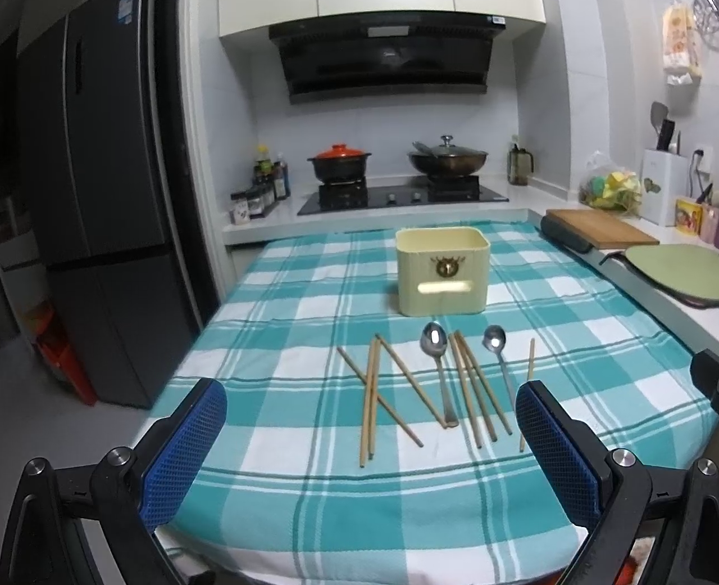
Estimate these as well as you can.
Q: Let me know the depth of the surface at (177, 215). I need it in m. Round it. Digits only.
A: 0.98
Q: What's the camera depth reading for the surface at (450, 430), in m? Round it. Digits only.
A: 0.37
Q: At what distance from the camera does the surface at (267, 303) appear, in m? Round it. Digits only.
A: 0.70
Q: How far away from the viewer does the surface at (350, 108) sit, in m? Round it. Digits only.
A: 1.41
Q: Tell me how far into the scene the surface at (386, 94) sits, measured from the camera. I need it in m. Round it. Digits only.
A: 1.38
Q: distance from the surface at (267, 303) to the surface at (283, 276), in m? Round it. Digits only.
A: 0.14
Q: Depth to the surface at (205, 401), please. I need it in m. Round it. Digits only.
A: 0.10
